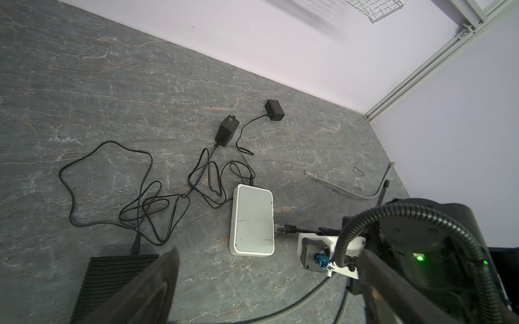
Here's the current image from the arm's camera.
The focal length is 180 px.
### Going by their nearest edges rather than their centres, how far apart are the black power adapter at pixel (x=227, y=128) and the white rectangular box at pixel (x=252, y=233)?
9.1 centimetres

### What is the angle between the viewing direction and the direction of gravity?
41 deg

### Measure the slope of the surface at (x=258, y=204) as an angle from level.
3 deg

